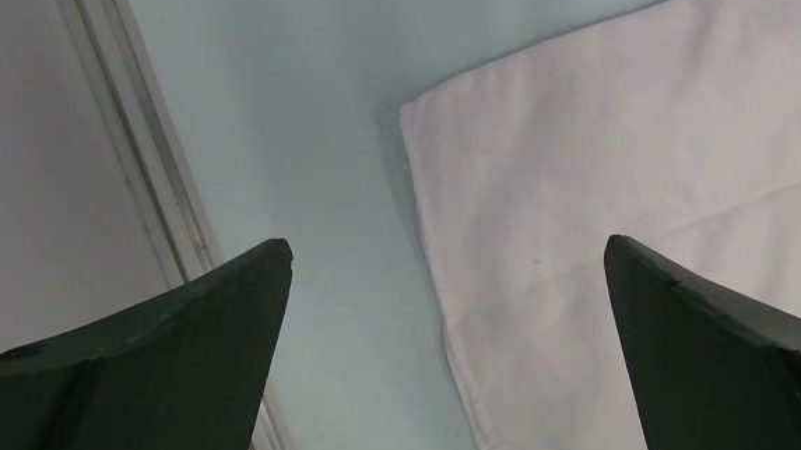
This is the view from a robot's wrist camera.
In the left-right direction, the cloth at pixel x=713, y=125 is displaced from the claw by 0.11 m to the right.
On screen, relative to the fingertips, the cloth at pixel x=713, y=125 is higher.
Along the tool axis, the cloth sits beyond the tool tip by 0.08 m.
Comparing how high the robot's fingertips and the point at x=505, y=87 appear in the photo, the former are lower.
